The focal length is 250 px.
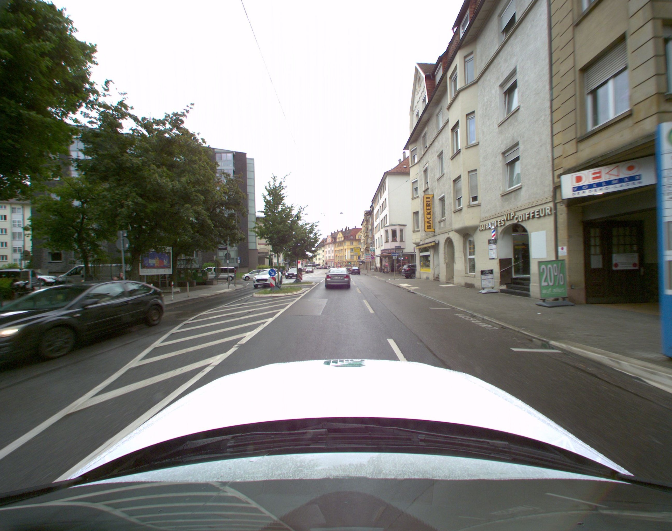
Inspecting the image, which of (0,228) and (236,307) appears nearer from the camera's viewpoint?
(236,307)

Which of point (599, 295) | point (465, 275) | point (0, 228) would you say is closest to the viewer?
point (599, 295)

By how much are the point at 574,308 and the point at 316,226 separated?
52.6ft

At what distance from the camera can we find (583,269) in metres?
8.44

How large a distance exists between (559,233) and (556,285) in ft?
5.98

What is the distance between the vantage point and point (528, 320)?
6.71 meters

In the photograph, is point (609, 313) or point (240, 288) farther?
point (240, 288)

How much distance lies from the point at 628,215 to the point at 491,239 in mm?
4714

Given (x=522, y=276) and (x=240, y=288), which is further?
(x=240, y=288)

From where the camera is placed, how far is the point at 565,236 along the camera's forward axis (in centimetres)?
850

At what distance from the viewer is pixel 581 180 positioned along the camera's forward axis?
22.6 ft

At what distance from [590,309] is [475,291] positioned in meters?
5.31

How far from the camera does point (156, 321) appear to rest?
765 centimetres

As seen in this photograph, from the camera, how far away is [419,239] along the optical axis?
79.6 ft

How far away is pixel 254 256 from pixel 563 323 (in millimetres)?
45726

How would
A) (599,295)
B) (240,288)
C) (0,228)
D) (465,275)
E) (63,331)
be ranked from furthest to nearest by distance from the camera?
(0,228)
(240,288)
(465,275)
(599,295)
(63,331)

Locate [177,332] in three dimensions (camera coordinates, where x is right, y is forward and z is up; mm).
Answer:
(-4135, 6384, -1703)

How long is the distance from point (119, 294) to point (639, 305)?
15075 mm

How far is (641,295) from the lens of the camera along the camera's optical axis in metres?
8.33

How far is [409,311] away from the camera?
8.37 meters

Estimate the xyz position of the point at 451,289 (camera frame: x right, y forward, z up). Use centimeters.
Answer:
(631, 1429, -144)

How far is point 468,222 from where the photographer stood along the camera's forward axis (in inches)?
550

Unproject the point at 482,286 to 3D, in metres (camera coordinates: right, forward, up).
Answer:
(6.93, 12.30, -1.07)
